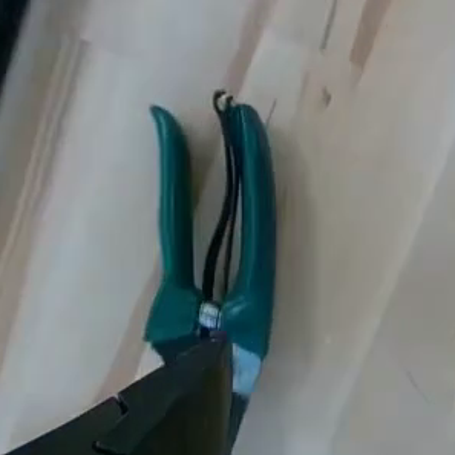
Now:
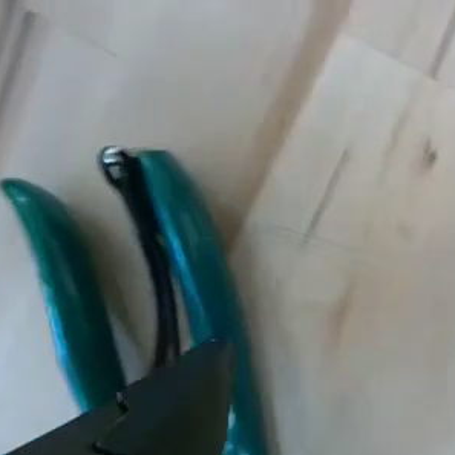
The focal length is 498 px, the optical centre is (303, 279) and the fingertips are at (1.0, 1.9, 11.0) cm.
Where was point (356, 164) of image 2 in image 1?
[281, 107]
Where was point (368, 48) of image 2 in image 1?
[281, 36]
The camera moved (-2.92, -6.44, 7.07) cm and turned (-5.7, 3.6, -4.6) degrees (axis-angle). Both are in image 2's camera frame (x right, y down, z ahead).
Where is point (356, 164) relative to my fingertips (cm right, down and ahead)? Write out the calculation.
Match in image 1: (281, 107)
Lens distortion: small
Corrected for the turn = (281, 107) rotated by (5.7, -3.6, 4.6) degrees = (265, 46)
Disparity in y = 46 - 164 = -118 px
Pixels from centre = 46 - 279 = -233 px
Depth = (focal length * move down - pixels from centre * move ahead) / disparity = (498 * (-6.44) - (-233) * 7.07) / (-118) = (-3207.12 - (-1647.31)) / (-118) = -1559.81 / (-118) = 13.2 cm
Right of the camera = (x - centre x) * depth / focal length = (356 - 303) * 13.2 / 498 = 1.4 cm
Down from the camera = (y - centre y) * depth / focal length = (164 - 279) * 13.2 / 498 = -3.0 cm
Offset = (right, down, depth) - fingertips = (1.4, -3.0, 13.2) - (1.0, 1.9, 11.0) = (0.4, -4.9, 2.2) cm
Between the fingers? no
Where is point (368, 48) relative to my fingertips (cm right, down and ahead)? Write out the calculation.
Match in image 1: (281, 36)
Lens distortion: small
Corrected for the turn = (281, 36) rotated by (5.7, -3.6, 4.6) degrees = (270, -32)
Disparity in x = 270 - 368 = -98 px
Pixels from centre = 270 - 303 = -33 px
Depth = (focal length * move right - pixels from centre * move ahead) / disparity = (498 * (-2.92) - (-33) * 7.07) / (-98) = (-1454.16 - (-233.31)) / (-98) = -1220.85 / (-98) = 12.5 cm
Right of the camera = (x - centre x) * depth / focal length = (368 - 303) * 12.5 / 498 = 1.6 cm
Down from the camera = (y - centre y) * depth / focal length = (48 - 279) * 12.5 / 498 = -5.8 cm
Offset = (right, down, depth) - fingertips = (1.6, -5.8, 12.5) - (1.0, 1.9, 11.0) = (0.6, -7.7, 1.5) cm
Between the fingers? no
